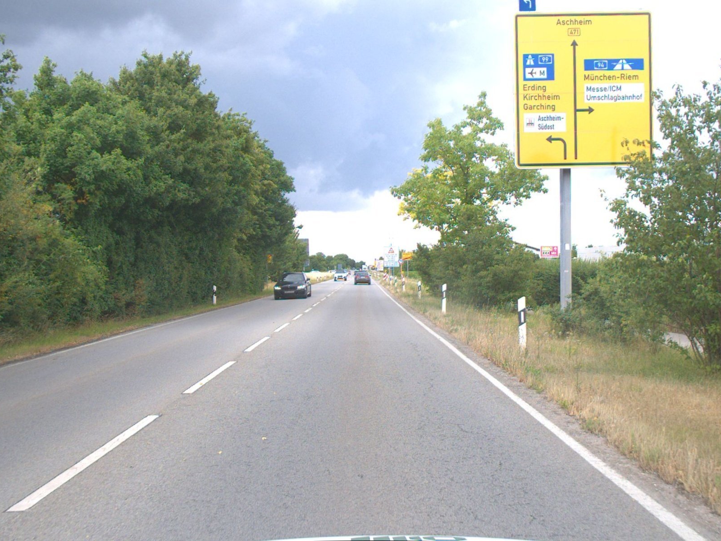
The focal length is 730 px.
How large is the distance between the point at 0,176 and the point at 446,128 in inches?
659

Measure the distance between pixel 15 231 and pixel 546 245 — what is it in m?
28.6

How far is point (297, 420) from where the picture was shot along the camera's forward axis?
295 inches

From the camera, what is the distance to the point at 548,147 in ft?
57.4

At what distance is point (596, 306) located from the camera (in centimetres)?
1541

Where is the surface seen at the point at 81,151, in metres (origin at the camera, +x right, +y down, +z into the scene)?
(-7.33, -2.98, 19.22)

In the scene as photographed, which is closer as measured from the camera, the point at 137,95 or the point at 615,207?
the point at 615,207

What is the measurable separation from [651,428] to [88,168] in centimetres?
1669

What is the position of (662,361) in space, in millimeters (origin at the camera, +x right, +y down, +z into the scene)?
(4562, 1306, 10956)

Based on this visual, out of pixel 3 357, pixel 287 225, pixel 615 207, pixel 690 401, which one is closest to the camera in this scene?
pixel 690 401

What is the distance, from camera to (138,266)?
84.5 ft

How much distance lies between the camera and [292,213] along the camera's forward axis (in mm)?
52723

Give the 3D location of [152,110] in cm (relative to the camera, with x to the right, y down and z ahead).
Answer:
(-719, -529, 2528)

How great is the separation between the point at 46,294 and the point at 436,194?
1385 cm

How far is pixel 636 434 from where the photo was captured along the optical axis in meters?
6.23

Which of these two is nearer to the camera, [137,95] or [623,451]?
[623,451]

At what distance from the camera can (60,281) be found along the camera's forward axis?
732 inches

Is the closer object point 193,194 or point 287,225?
point 193,194

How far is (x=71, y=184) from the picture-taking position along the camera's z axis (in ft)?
73.0

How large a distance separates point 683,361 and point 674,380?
5.47 ft

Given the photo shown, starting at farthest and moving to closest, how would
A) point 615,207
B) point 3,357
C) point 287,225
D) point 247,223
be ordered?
1. point 287,225
2. point 247,223
3. point 3,357
4. point 615,207

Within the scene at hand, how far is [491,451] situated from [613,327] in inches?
336

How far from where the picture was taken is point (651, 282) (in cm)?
943
